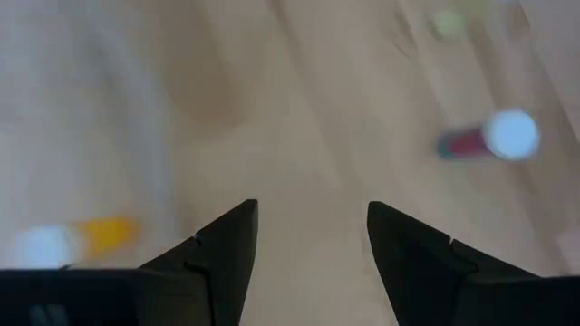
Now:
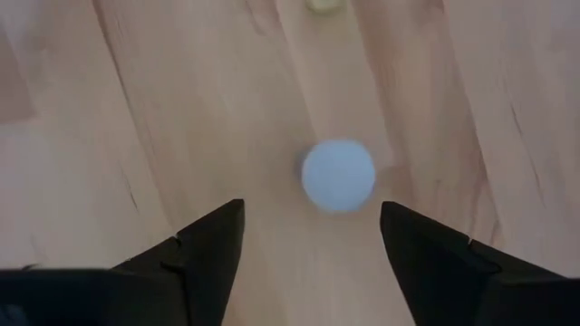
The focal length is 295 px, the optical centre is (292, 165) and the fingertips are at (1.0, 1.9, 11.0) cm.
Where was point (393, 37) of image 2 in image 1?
[497, 51]
